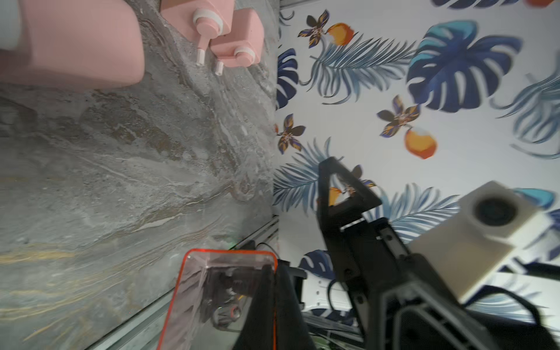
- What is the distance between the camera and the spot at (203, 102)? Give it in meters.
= 0.315
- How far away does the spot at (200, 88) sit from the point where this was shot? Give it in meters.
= 0.306
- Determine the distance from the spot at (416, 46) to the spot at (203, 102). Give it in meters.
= 0.625
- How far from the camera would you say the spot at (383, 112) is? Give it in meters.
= 0.595
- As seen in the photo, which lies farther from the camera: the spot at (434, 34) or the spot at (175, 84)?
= spot at (434, 34)
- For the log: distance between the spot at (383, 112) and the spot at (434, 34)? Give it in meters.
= 0.235
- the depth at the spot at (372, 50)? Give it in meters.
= 0.612
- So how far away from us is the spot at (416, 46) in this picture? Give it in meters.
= 0.567
